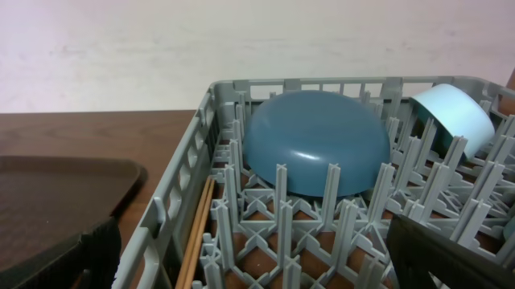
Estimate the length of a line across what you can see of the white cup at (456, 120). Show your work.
Real size ≈ 9.7 cm
Edges: (428, 90), (481, 146)
Apparent size = √((481 − 428)² + (146 − 90)²) = 77 px
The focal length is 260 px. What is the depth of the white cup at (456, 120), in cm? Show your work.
Depth = focal length × real size ÷ apparent size = 260 × 9.7 ÷ 77 = 32.8 cm
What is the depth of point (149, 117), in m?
0.583
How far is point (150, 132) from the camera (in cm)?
52.2
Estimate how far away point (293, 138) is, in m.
0.303
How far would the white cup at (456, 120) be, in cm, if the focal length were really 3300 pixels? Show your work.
Depth = focal length × real size ÷ apparent size = 3300 × 9.7 ÷ 77 = 415.7 cm
